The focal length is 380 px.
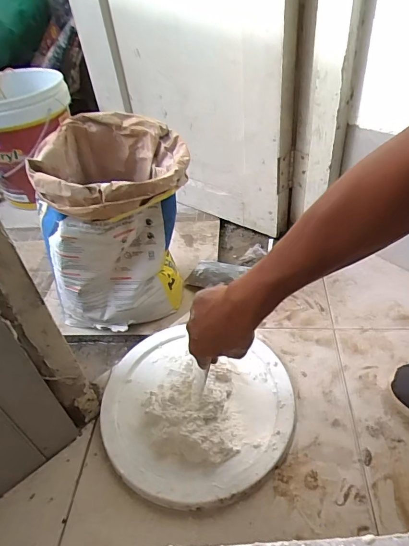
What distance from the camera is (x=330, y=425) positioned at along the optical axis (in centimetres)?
58.5

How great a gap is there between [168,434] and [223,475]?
3.73 inches

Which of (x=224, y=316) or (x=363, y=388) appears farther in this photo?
(x=363, y=388)

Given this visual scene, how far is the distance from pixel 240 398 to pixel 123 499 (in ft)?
0.73

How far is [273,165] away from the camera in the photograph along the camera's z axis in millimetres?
869

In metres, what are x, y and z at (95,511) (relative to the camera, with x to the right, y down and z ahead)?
(-0.150, 0.327, 0.528)

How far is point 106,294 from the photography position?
29.27 inches

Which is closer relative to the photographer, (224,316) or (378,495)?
(224,316)

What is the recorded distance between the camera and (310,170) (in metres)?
0.85

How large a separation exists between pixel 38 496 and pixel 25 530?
0.04 m

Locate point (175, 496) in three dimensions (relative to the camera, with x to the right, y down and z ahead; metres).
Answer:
(-0.039, 0.297, 0.511)

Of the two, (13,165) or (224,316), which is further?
(13,165)

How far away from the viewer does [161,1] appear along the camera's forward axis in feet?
3.58

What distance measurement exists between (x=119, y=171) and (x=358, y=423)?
0.59 m

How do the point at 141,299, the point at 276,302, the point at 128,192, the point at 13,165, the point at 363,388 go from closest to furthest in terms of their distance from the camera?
the point at 276,302, the point at 128,192, the point at 363,388, the point at 141,299, the point at 13,165

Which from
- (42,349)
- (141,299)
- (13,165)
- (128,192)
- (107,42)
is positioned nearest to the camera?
(42,349)

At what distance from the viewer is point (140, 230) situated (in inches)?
27.92

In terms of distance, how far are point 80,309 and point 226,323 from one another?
0.44 metres

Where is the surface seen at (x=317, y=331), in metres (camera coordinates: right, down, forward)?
(0.215, 0.112, 0.729)

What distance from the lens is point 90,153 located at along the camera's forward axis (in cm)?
67.7

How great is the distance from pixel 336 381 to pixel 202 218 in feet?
2.10

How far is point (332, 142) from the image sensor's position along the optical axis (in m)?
0.77

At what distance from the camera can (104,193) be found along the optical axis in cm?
56.1
